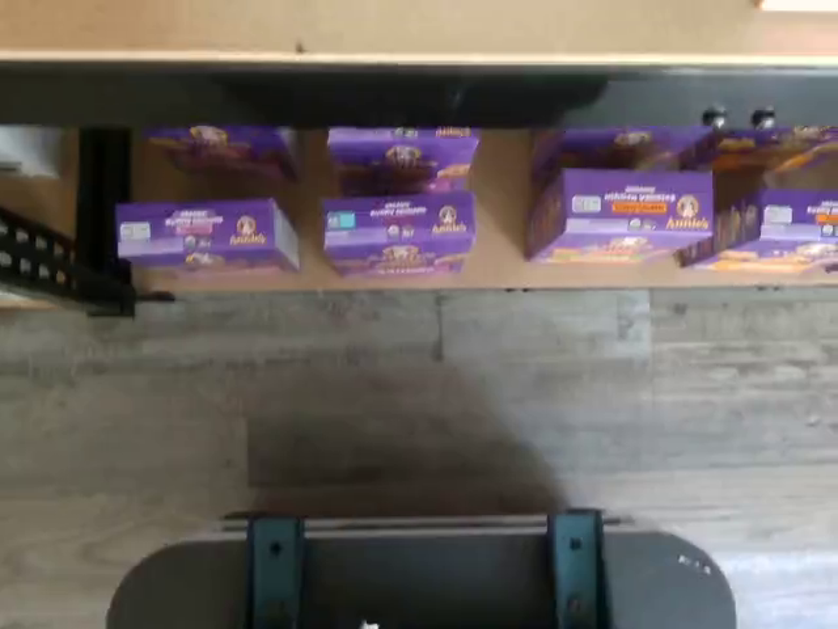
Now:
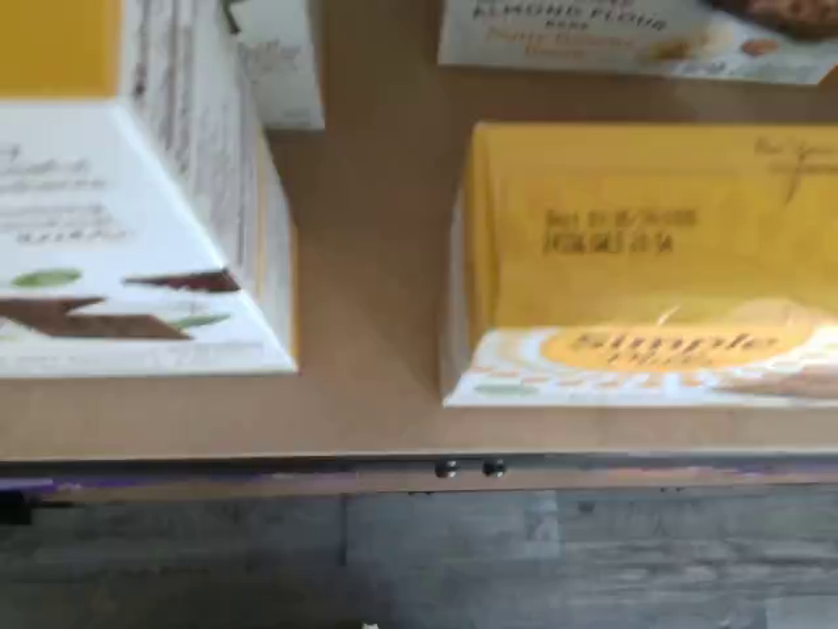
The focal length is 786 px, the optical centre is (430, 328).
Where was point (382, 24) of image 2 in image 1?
out of view
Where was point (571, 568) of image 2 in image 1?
[662, 366]
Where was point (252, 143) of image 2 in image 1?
out of view
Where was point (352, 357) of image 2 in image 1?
out of view
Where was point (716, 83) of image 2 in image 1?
out of view
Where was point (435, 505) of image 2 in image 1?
[528, 305]
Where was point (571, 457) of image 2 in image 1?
out of view
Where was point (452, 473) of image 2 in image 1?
[720, 126]
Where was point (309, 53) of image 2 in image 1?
out of view
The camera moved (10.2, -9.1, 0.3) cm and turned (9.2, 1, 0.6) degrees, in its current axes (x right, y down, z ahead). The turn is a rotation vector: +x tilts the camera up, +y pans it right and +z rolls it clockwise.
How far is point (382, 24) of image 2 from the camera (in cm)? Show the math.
Same point in image 1: out of view, so can't triangulate
Estimated depth ≈ 31.7 cm
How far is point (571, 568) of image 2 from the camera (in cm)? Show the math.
Same point in image 1: (662, 366)
Lens distortion: small
Without the rotation = (662, 366) rotated by (-9.2, -1, -0.6) degrees = (653, 492)
Shift in x = 653 - 571 = 82 px
Pixels from centre = 653 - 430 = 223 px
Depth = (focal length · move right - pixels from centre · move ahead) / shift = (786 · 10.2 - 223 · 0.3) / 82 = (8017.2 - 66.9) / 82 = 7950.3 / 82 = 97.0 cm
